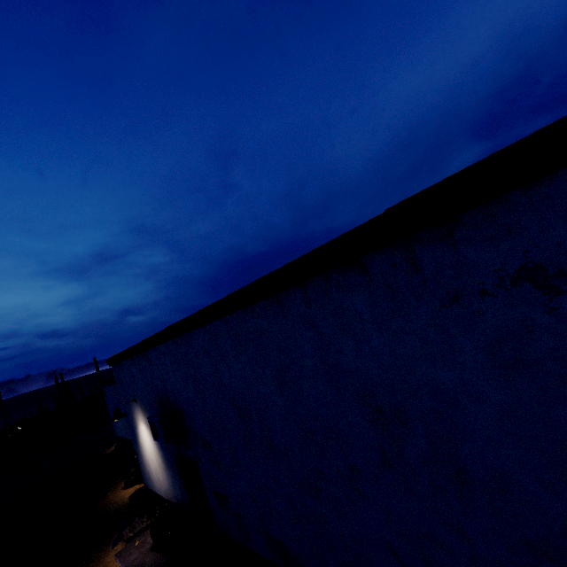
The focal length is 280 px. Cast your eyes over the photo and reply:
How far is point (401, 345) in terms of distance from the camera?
2.55 m

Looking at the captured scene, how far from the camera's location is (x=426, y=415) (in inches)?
98.3

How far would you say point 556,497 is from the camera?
1969 millimetres

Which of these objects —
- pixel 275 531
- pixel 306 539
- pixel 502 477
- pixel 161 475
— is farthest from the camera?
pixel 161 475

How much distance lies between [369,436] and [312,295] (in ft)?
5.17

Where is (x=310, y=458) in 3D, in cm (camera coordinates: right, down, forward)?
(34, 223, 361)

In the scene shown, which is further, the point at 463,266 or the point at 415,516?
the point at 415,516

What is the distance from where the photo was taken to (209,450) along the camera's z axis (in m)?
5.55

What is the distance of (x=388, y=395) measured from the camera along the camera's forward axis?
2721 mm

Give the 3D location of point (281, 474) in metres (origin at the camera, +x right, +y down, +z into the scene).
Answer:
(-0.03, 2.75, 4.09)

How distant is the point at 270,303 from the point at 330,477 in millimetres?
2228

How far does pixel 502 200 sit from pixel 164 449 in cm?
859

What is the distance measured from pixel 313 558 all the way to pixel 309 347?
10.2 ft

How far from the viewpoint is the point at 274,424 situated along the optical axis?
4.01 meters

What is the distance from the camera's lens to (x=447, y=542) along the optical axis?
2.56 metres

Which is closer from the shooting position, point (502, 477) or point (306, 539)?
point (502, 477)

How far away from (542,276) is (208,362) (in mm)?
4595

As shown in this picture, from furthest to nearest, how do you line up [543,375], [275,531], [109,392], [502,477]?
[109,392]
[275,531]
[502,477]
[543,375]

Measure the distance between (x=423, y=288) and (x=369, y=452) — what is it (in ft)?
6.10

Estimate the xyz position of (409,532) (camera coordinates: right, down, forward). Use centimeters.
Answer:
(125, 247, 281)

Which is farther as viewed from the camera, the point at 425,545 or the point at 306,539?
the point at 306,539

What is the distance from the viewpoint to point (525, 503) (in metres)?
2.10

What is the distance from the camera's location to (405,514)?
9.21ft
